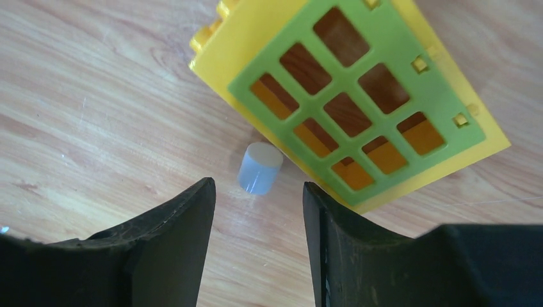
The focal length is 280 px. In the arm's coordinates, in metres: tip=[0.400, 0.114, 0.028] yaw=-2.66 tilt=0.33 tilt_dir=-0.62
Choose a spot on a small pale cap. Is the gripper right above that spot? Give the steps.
Small pale cap: at (260, 168)
Going straight down, the gripper lands at: (257, 184)
Gap right in the image ≈ 0.002 m
Gap up in the image ≈ 0.013 m
Image right, in the arm's axes = (cos(yaw), sin(yaw)) = (cos(-2.66), sin(-2.66)) = (-0.886, -0.463)
Image up, in the arm's axes = (-sin(yaw), cos(yaw)) = (0.463, -0.886)
Move = gap right * image right + gap up * image up = 0.002 * (-0.886, -0.463) + 0.013 * (0.463, -0.886) = (0.004, -0.012) m
New position = tip + move = (0.400, 0.114) + (0.004, -0.012) = (0.404, 0.102) m
Length of the move = sqrt(0.004^2 + (-0.012)^2) = 0.013 m
Lined up (within 0.02 m)? 0.013 < 0.02, so yes
